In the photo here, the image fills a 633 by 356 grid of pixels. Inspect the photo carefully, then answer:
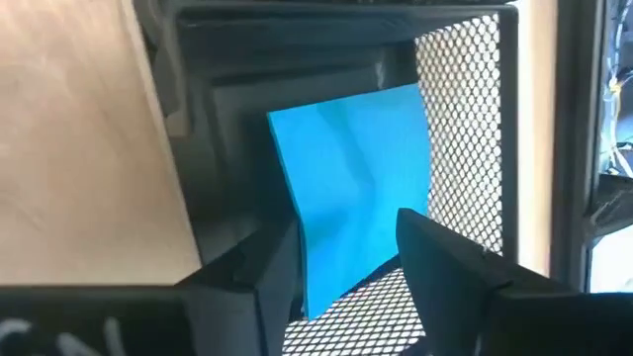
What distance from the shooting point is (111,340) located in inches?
1.44

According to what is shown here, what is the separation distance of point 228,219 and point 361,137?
0.057 metres

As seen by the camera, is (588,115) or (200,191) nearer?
(200,191)

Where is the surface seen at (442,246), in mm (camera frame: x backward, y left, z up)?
(-74, -29, -16)

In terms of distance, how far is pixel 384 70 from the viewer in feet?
0.450

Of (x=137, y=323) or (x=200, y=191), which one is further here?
(x=200, y=191)

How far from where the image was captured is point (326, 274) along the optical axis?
116 millimetres

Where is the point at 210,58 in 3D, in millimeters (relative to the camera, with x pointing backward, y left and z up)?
(-99, 33, 37)

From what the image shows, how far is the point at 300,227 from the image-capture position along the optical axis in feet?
0.344

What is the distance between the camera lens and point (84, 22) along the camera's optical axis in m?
0.087

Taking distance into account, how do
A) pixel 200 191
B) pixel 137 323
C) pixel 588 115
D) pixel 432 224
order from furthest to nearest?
pixel 588 115
pixel 200 191
pixel 432 224
pixel 137 323

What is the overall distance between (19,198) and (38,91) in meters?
0.029

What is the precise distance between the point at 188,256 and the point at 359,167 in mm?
69

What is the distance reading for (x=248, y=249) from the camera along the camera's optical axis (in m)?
0.075

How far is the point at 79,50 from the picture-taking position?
87mm

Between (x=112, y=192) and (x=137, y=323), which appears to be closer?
(x=137, y=323)

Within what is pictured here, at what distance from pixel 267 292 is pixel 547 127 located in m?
0.226

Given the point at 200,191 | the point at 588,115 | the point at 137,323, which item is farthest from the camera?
the point at 588,115

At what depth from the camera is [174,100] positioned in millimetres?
99

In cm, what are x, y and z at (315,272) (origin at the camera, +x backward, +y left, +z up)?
(-11.3, 0.0, -3.3)

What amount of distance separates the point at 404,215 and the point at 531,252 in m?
0.184

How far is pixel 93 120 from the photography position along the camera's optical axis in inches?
3.59

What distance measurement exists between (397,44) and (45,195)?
0.130 meters
